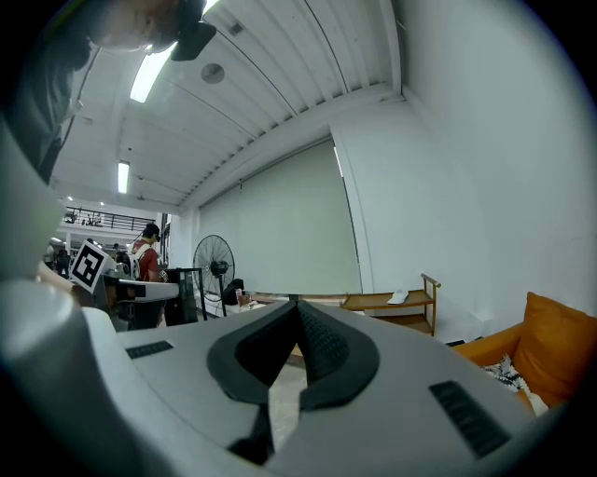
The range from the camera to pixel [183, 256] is 3081 mm.
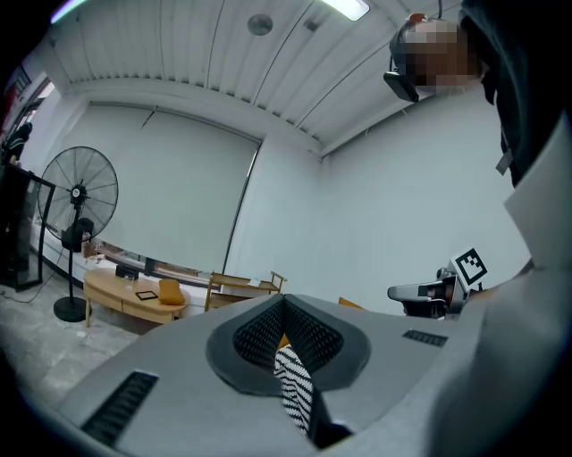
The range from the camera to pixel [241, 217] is 1504 mm.
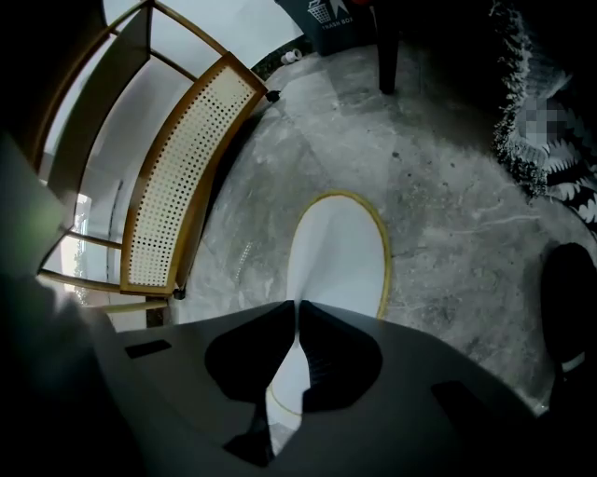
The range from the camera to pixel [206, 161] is 270 mm.
